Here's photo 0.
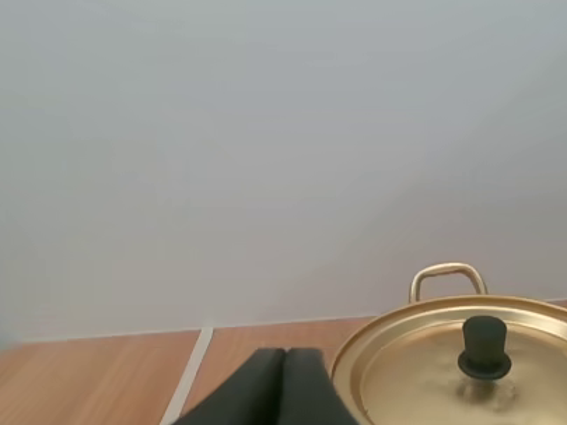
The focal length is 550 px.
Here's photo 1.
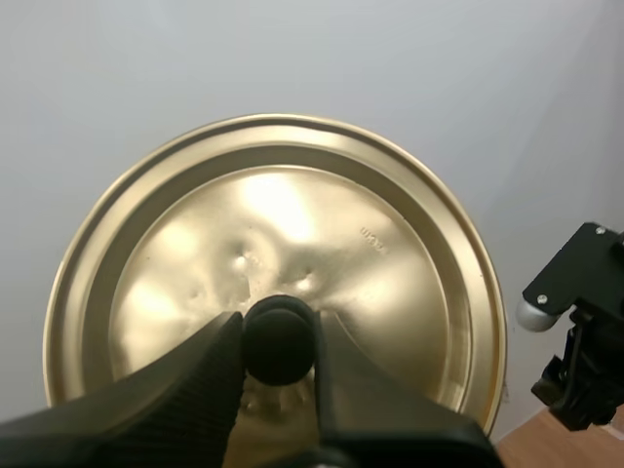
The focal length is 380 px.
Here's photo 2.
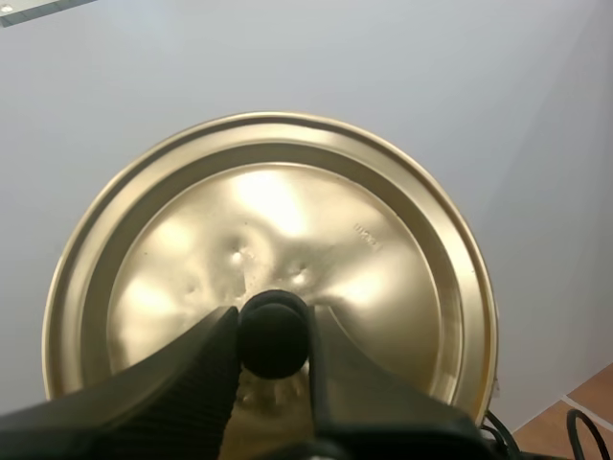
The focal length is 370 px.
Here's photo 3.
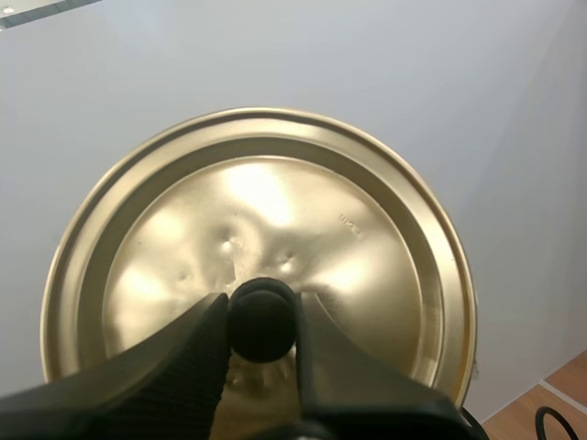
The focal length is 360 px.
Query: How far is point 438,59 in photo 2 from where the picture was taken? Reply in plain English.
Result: The z-distance from the camera to point 438,59 in photo 2 is 0.470 meters.
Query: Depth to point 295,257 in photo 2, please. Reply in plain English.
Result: Looking through the camera, point 295,257 in photo 2 is about 0.144 meters away.
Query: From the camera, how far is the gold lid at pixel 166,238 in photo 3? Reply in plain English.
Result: The gold lid at pixel 166,238 in photo 3 has a depth from the camera of 0.147 meters.
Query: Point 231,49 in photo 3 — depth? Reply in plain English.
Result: Point 231,49 in photo 3 has a depth from the camera of 0.401 meters.
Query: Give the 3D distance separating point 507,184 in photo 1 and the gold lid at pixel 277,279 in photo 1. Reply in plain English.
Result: The actual distance between point 507,184 in photo 1 and the gold lid at pixel 277,279 in photo 1 is close to 0.485 meters.
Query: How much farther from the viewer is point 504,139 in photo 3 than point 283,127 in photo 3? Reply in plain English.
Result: The difference in camera distance, point 504,139 in photo 3 minus point 283,127 in photo 3, is 0.391 meters.
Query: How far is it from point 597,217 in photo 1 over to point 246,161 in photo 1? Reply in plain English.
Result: The 3D distance between point 597,217 in photo 1 and point 246,161 in photo 1 comes to 0.658 meters.
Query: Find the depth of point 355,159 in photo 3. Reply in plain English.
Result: The photo places point 355,159 in photo 3 at a depth of 0.145 meters.
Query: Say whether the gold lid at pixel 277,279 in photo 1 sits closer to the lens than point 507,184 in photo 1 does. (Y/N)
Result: Y
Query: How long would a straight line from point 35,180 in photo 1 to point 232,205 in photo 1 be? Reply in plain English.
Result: The actual distance between point 35,180 in photo 1 and point 232,205 in photo 1 is close to 0.322 meters.
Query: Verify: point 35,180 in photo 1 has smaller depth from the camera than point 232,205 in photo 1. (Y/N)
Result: N
